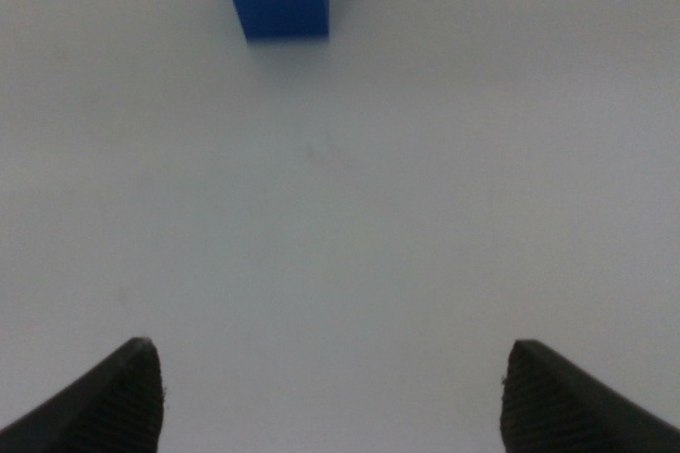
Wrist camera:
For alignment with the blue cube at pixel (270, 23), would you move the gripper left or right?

Left

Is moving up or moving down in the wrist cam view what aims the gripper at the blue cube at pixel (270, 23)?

Up

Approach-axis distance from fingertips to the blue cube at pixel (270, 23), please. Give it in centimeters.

24.2 cm

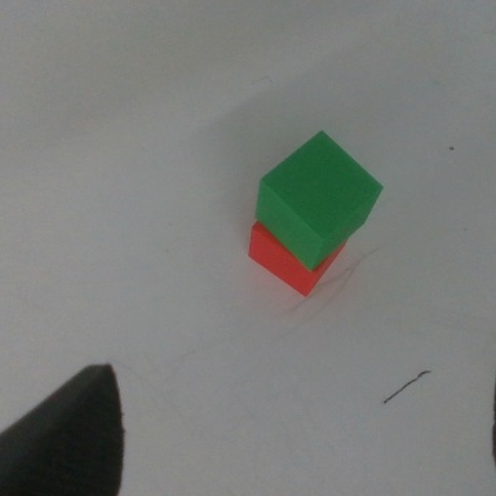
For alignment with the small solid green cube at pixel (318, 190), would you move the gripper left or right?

Right

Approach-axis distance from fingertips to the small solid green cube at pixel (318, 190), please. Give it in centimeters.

23.0 cm

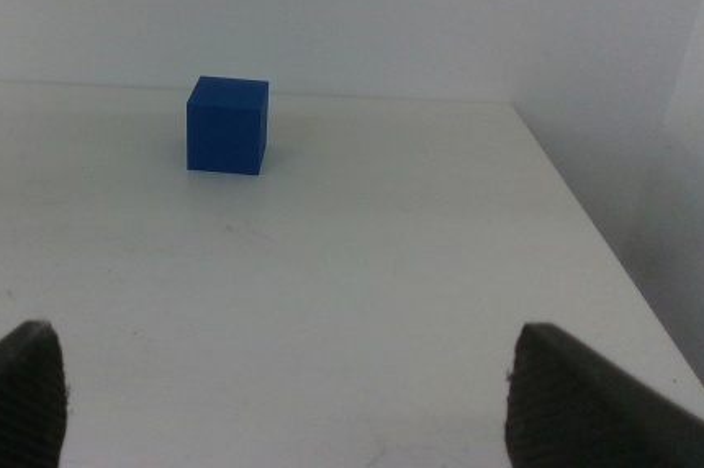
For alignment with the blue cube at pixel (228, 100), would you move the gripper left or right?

Left

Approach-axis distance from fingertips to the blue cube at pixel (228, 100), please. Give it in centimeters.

37.6 cm

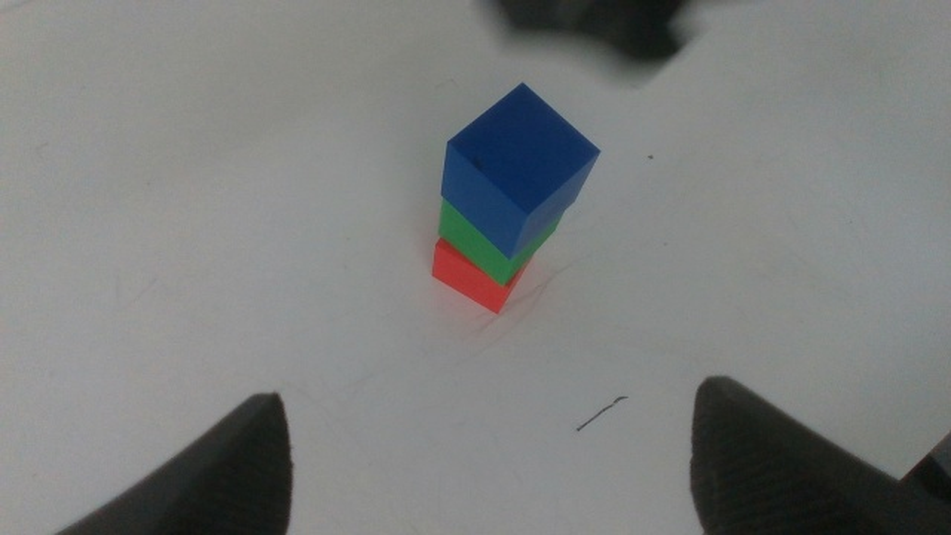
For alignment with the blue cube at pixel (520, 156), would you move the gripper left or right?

Right

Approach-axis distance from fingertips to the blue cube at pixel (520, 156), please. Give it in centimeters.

19.7 cm

